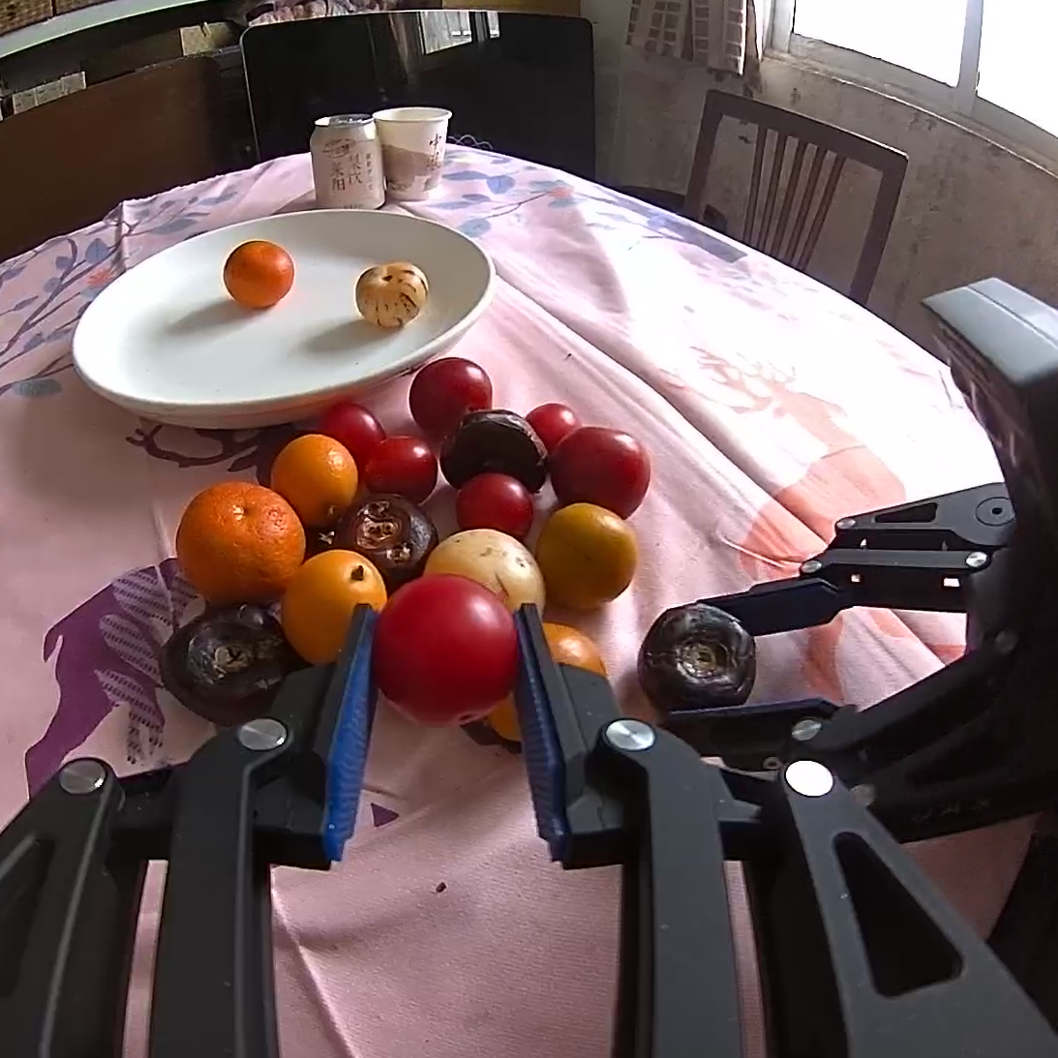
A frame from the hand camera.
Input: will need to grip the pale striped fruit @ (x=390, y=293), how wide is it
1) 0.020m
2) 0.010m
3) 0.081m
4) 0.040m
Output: 4
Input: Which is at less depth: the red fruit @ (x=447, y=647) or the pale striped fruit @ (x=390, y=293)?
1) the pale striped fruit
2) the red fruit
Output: 2
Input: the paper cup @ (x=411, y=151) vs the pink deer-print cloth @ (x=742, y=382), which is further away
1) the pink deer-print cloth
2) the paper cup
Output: 2
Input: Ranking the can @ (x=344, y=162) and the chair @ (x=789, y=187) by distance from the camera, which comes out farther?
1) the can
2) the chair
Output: 2
